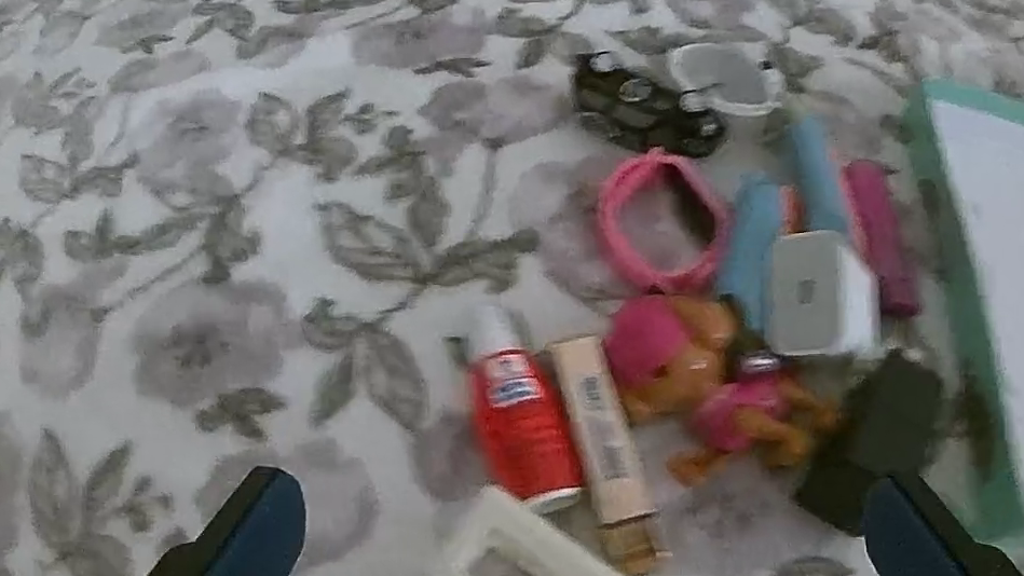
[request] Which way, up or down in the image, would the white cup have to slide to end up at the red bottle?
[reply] down
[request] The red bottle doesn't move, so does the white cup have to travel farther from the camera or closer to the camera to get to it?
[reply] closer
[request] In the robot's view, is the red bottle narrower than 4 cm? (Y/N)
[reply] Y
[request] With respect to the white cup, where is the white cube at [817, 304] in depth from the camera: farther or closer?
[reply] closer
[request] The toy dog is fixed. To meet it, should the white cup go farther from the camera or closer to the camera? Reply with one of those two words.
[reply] closer
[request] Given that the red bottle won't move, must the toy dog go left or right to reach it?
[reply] left
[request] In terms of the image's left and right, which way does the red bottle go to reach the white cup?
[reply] right
